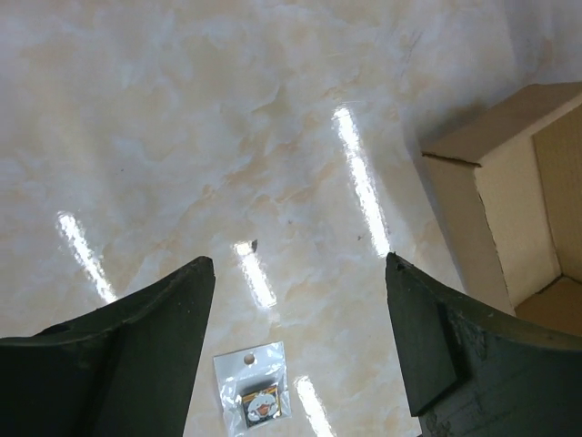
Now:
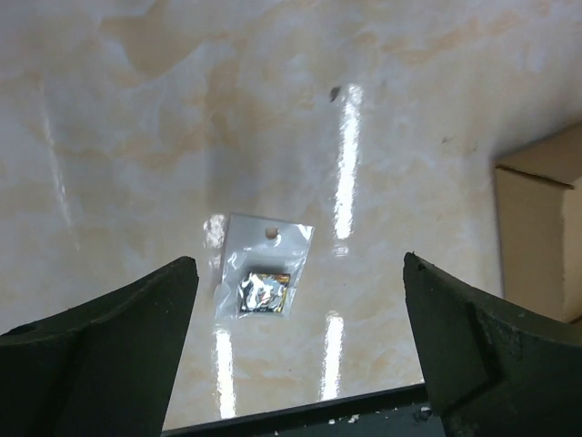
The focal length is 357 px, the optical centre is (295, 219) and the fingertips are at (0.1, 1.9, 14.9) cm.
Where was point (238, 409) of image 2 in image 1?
out of view
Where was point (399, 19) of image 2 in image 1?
[279, 177]
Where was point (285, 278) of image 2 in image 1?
[274, 389]
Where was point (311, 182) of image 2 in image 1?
[264, 311]
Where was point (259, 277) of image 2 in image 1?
[251, 396]
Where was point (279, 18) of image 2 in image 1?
[192, 217]
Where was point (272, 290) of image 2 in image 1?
[266, 402]
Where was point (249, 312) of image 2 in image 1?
[255, 425]
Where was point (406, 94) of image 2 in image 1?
[310, 220]
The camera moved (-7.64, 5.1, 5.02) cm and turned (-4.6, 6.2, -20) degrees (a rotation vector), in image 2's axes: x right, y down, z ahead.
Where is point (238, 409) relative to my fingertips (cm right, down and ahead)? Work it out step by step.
Match in image 1: out of view, so can't triangulate
Estimated depth ~ 25.3 cm
Right of the camera = (x - centre x) * depth / focal length = (238 - 295) * 25.3 / 357 = -4.0 cm
Down from the camera = (y - centre y) * depth / focal length = (409 - 219) * 25.3 / 357 = 13.5 cm
Offset = (right, down, depth) - fingertips = (-4.0, 13.5, 25.3) - (0.1, 1.9, 14.9) = (-4.1, 11.6, 10.4) cm
Would the fingertips close on that exact spot? no
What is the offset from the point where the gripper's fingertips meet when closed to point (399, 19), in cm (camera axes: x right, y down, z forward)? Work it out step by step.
Match in image 1: (279, 177)
Lens distortion: small
With the camera's turn undone = (279, 177) rotated by (4.6, -6.2, 20) degrees = (261, 138)
Disparity in x = 261 - 399 = -138 px
Pixels from centre = 261 - 295 = -34 px
Depth = (focal length * move right - pixels from centre * move ahead) / disparity = (357 * (-7.64) - (-34) * 5.02) / (-138) = (-2727.48 - (-170.68)) / (-138) = -2556.8 / (-138) = 18.5 cm
Right of the camera = (x - centre x) * depth / focal length = (399 - 295) * 18.5 / 357 = 5.4 cm
Down from the camera = (y - centre y) * depth / focal length = (19 - 219) * 18.5 / 357 = -10.4 cm
Offset = (right, down, depth) - fingertips = (5.4, -10.4, 18.5) - (0.1, 1.9, 14.9) = (5.3, -12.3, 3.6) cm
Would the fingertips close on that exact spot? no
